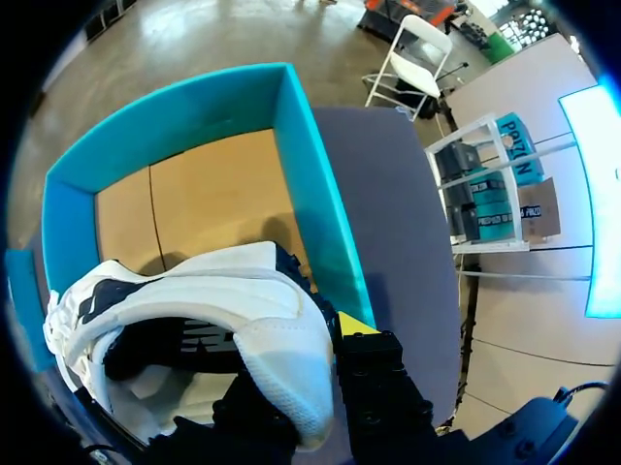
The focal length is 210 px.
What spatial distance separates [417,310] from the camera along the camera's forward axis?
1.162 feet

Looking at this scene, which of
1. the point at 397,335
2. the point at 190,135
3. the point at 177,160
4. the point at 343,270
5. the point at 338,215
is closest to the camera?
the point at 338,215

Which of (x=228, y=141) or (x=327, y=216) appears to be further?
(x=228, y=141)

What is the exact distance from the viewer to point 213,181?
0.253m

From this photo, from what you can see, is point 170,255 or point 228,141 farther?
point 228,141

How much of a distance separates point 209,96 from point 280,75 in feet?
0.273

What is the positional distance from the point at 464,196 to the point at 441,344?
1.117 meters

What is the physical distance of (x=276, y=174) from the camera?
0.282m

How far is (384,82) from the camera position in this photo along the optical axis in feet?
4.625

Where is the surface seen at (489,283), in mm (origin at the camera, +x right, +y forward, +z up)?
(1395, 1279, -381)

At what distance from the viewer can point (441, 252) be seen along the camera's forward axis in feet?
1.253

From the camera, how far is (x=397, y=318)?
13.30 inches

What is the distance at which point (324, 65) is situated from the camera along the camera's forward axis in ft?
4.033

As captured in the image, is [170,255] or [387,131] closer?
[170,255]

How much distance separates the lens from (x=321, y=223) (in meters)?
0.200

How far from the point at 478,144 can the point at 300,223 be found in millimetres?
1662

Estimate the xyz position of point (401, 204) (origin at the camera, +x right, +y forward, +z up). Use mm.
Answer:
(141, 354, 61)

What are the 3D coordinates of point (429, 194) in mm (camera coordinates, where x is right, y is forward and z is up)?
(220, 381, 92)

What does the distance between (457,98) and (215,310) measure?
2451 millimetres

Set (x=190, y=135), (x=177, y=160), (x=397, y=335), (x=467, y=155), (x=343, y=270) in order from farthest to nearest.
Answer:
(x=467, y=155) > (x=397, y=335) > (x=177, y=160) > (x=190, y=135) > (x=343, y=270)

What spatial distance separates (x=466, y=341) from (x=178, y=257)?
2.222m

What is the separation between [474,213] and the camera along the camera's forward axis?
3.477 feet

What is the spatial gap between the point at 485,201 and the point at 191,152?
4.620 feet
